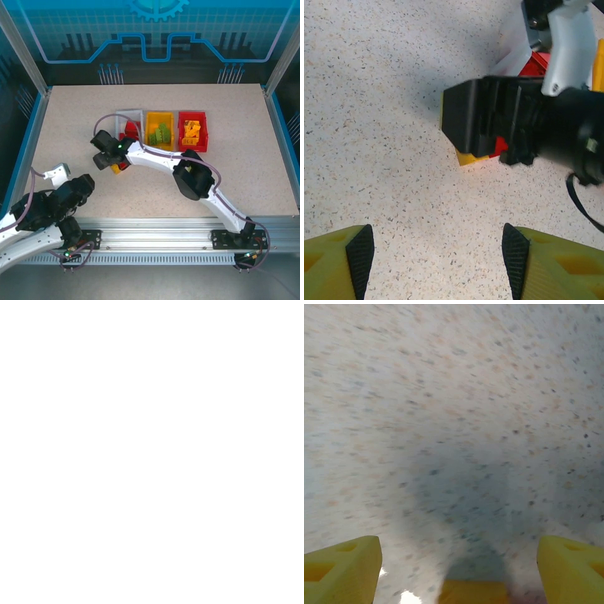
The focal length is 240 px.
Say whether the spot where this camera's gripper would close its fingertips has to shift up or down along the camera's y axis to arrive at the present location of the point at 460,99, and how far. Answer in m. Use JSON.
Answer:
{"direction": "up", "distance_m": 0.073}

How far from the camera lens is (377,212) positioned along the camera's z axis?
246 millimetres

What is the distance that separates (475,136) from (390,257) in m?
0.154

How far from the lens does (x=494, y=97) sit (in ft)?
0.570

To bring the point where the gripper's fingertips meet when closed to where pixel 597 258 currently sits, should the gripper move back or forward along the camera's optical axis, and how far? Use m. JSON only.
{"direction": "back", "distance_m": 0.025}

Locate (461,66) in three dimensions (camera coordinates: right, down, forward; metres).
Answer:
(0.011, -0.119, 0.349)

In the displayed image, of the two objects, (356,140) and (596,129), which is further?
(356,140)

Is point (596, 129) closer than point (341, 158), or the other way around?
point (596, 129)

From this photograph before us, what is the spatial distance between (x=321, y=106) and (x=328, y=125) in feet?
0.073

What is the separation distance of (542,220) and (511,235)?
29.4 centimetres

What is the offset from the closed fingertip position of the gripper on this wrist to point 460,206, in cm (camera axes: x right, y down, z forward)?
(1.3, 3.3, 20.2)

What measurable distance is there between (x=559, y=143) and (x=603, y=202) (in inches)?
13.13

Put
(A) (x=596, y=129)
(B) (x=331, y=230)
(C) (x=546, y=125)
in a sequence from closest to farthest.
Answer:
(A) (x=596, y=129) < (C) (x=546, y=125) < (B) (x=331, y=230)

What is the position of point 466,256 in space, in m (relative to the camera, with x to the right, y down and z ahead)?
(0.014, 0.124, 0.283)

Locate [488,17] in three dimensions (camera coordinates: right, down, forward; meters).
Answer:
(0.057, -0.219, 0.403)

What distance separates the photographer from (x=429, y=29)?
0.337 metres

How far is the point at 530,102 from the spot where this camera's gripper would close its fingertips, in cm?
11.6

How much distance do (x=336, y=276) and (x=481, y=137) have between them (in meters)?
0.143

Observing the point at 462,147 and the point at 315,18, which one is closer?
the point at 462,147

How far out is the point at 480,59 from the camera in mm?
371

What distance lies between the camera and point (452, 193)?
29.4 cm

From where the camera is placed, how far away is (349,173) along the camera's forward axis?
0.792 feet

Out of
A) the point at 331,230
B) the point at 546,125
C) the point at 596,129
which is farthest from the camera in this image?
the point at 331,230

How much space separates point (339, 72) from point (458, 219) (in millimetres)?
217

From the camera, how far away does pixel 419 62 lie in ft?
1.037

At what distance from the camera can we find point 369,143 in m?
0.259

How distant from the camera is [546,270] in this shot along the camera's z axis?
0.062 m
